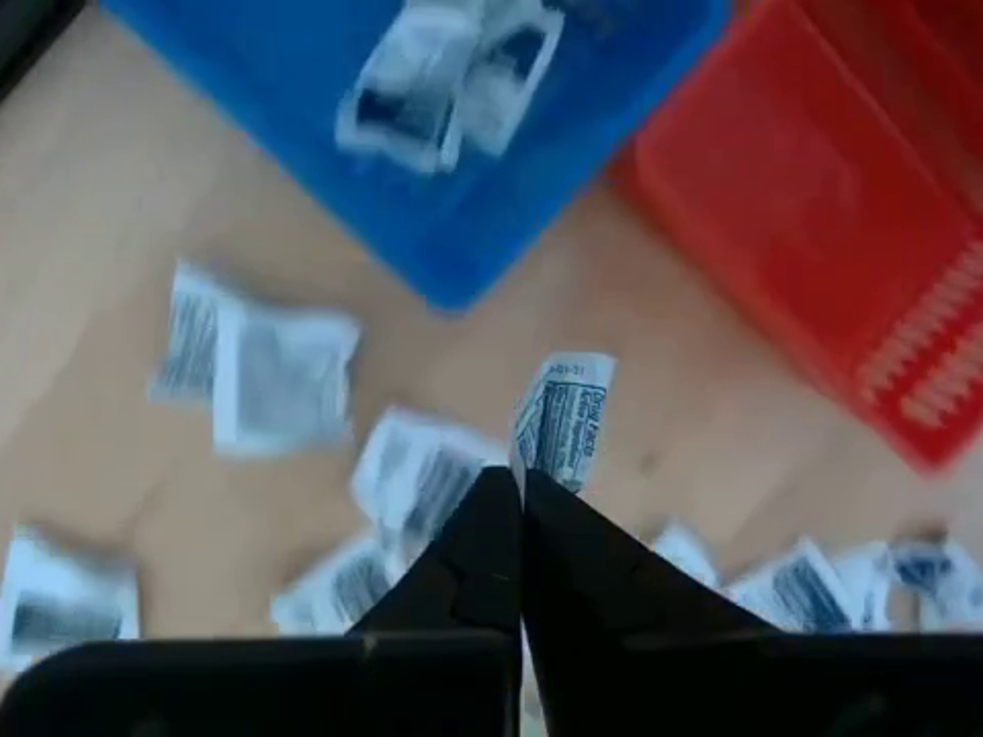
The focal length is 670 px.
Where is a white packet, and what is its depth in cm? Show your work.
Position in the image: (66, 604)
Opposite edges: (0, 598), (138, 621)
Span in the image = √((138 - 0)² + (621 - 598)²) = 140 px
Real span ≈ 4.7 cm
Distance from the camera = focal length · real span / span in the image = 670 · 4.7 / 140 = 22.5 cm
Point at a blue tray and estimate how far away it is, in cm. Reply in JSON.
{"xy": [271, 54], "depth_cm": 20.7}
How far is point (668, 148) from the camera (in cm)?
23.1
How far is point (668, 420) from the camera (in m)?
0.256
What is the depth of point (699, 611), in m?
0.061
